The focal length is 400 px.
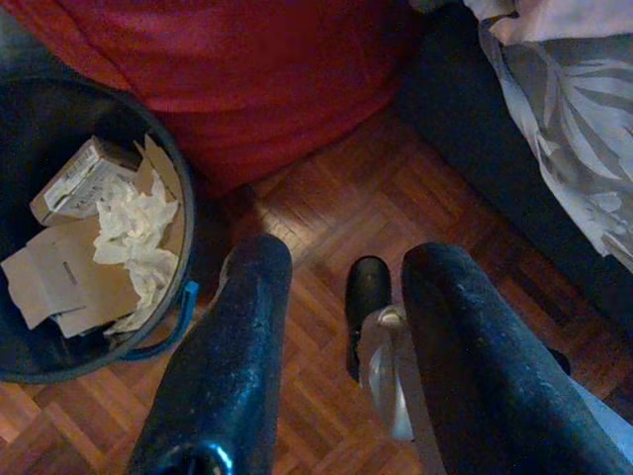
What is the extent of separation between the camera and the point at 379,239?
64.4 centimetres

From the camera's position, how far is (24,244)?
0.525m

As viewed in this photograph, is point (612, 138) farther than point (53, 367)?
No

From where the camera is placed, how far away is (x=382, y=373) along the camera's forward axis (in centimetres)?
30.5

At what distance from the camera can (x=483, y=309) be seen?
0.068 metres

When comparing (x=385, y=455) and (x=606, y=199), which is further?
(x=385, y=455)

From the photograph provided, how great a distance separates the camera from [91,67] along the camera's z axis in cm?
33.3

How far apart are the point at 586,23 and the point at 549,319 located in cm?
50.0

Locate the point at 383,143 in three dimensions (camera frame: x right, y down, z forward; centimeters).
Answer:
(11.2, -15.4, 65.2)

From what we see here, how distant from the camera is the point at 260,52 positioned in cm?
38.9

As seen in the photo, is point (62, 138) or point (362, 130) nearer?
point (62, 138)

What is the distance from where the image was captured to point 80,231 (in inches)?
20.98

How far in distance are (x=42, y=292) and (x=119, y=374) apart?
251 millimetres

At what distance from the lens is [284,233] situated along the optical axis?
2.141 ft

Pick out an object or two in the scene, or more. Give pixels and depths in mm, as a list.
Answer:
- small box [74, 178]: 498 mm
- brown wood floor [326, 198]: 652 mm
- dark round bin [185, 251]: 371 mm

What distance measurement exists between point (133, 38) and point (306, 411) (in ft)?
1.821

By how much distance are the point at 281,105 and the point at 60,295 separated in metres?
0.346

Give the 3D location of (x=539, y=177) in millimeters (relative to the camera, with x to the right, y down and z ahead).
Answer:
(265, -71, 462)
